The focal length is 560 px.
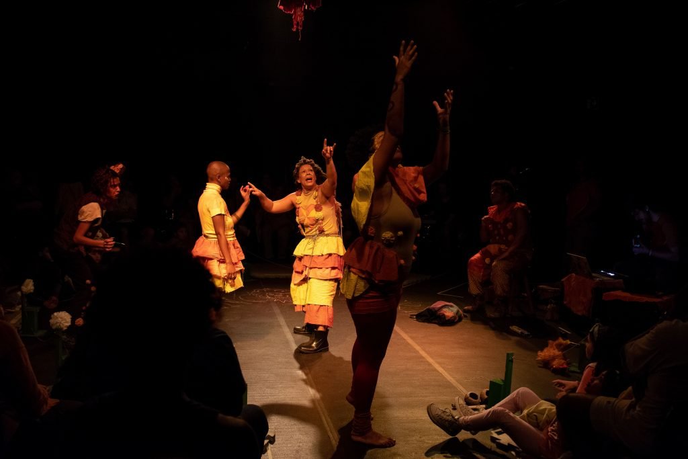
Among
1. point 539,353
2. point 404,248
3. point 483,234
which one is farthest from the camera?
point 483,234

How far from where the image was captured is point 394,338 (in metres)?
5.61

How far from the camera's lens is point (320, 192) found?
4957mm

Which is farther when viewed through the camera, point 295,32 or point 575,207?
point 295,32

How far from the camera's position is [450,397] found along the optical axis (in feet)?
13.3

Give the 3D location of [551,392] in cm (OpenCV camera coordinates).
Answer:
(161, 127, 431)

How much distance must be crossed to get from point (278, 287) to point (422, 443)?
16.1ft

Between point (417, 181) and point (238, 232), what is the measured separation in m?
7.39

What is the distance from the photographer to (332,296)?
5051mm

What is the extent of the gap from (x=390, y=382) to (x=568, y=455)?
1805 mm

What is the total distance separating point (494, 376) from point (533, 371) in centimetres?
43

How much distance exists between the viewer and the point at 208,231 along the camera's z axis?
16.8 ft

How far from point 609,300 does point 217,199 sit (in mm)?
3508

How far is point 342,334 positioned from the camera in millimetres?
5668

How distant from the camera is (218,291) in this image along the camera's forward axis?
1.75 m

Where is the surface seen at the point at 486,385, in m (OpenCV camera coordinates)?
(1.12, 1.23, 4.37)

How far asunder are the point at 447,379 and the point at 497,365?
2.16 feet

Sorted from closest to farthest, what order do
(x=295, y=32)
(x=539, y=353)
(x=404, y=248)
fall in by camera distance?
(x=404, y=248), (x=539, y=353), (x=295, y=32)

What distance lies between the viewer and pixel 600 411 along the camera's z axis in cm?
263

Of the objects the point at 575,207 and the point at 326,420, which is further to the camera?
the point at 575,207

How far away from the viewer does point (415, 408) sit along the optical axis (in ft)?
12.6

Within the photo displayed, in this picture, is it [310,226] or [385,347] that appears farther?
[310,226]

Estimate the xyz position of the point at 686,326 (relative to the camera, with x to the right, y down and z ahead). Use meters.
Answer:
(1.45, 0.41, 2.35)
